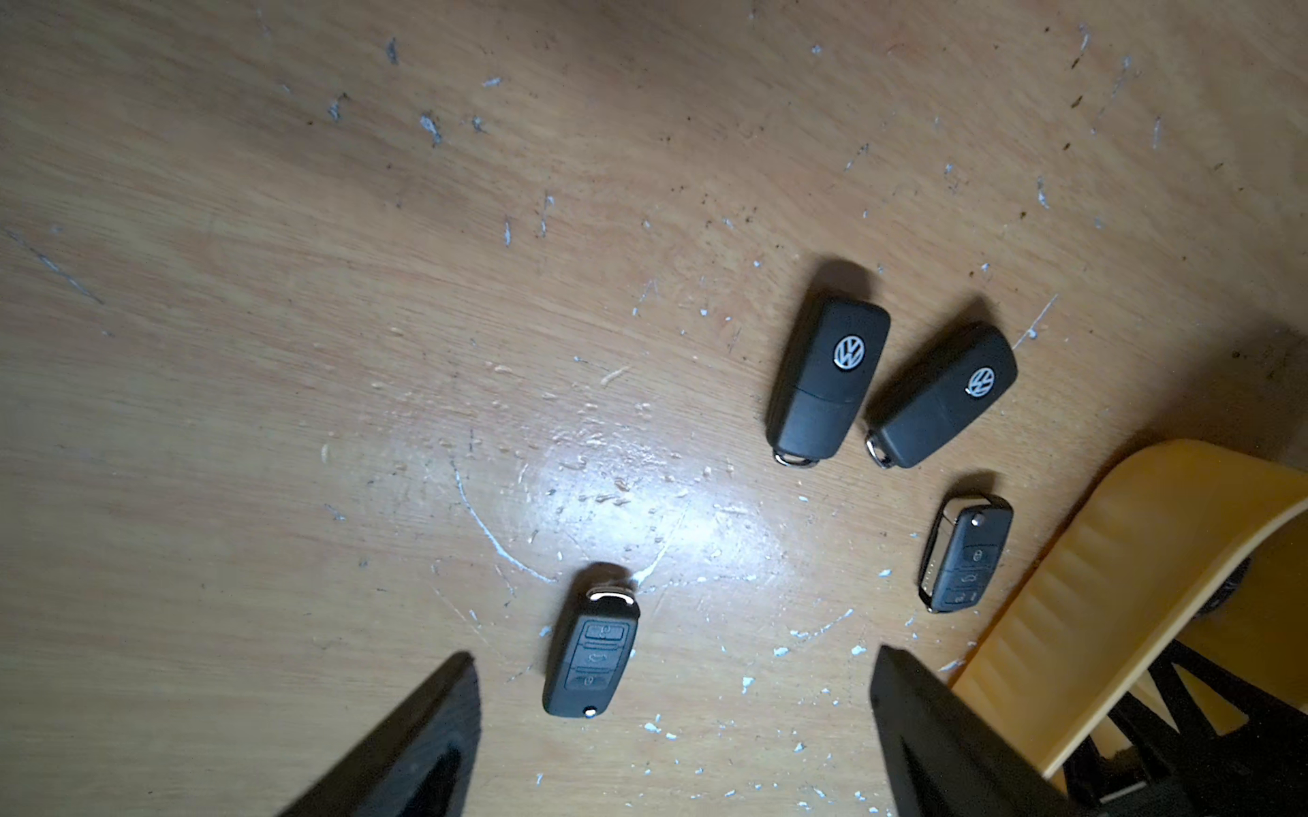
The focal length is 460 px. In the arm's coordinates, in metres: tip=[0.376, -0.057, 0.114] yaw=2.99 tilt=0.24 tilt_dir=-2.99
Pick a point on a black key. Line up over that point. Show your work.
Black key: pixel (590, 658)
Going straight down, the gripper lands at: (611, 443)
Offset right in the picture ≈ -0.016 m
Offset up in the picture ≈ -0.093 m
Picture right, in the arm's axes = (cos(yaw), sin(yaw)) = (cos(2.99), sin(2.99)) = (-0.989, 0.151)
Picture up, in the arm's axes = (-sin(yaw), cos(yaw)) = (-0.151, -0.989)
Move = offset right × picture right + offset up × picture up = -0.016 × (-0.989, 0.151) + (-0.093) × (-0.151, -0.989) = (0.030, 0.090) m
Target = tip + move = (0.376, -0.057) + (0.030, 0.090) = (0.406, 0.033) m
Length of the move = √(0.030² + 0.090²) = 0.095 m
Lined up before moving (within 0.02 m)? 0.095 ≥ 0.02, so no
